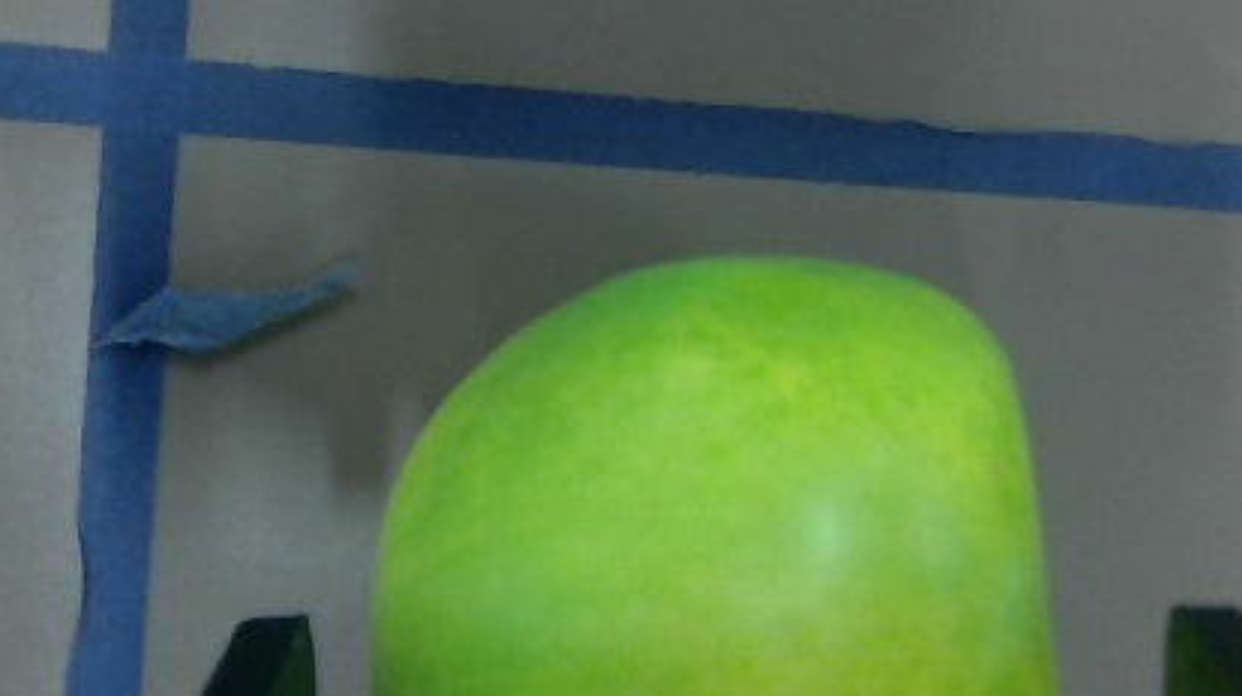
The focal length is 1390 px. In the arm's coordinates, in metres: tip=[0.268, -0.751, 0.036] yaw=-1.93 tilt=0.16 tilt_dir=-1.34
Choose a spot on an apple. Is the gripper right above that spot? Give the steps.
Apple: pixel (724, 574)
Where the gripper would land: (730, 642)
Gap right in the picture ≈ -0.008 m
Gap up in the picture ≈ 0.022 m
Picture right, in the arm's axes = (cos(yaw), sin(yaw)) = (cos(-1.93), sin(-1.93)) = (-0.352, -0.936)
Picture up, in the arm's axes = (-sin(yaw), cos(yaw)) = (0.936, -0.352)
Move = gap right * picture right + gap up * picture up = -0.008 * (-0.352, -0.936) + 0.022 * (0.936, -0.352) = (0.023, 0.000) m
New position = tip + move = (0.268, -0.751) + (0.023, 0.000) = (0.291, -0.751) m
Length of the move = sqrt(0.023^2 + 0.000^2) = 0.023 m
Lined up (within 0.02 m)? 0.023 >= 0.02, so no
